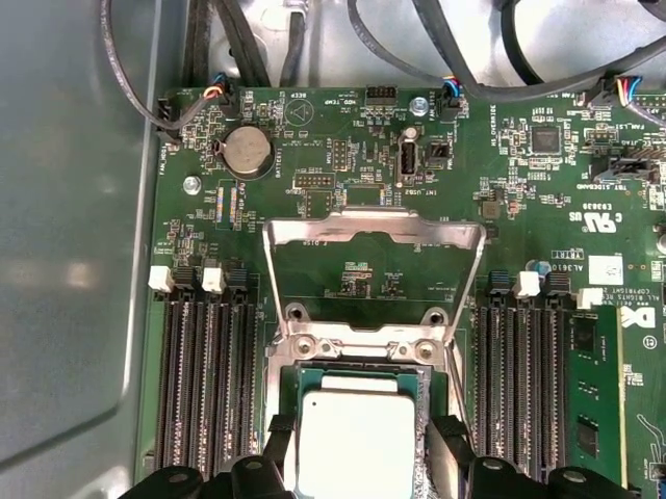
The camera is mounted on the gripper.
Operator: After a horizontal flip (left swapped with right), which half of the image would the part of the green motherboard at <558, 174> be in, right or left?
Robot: left
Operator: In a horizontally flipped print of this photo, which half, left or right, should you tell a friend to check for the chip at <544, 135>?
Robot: left
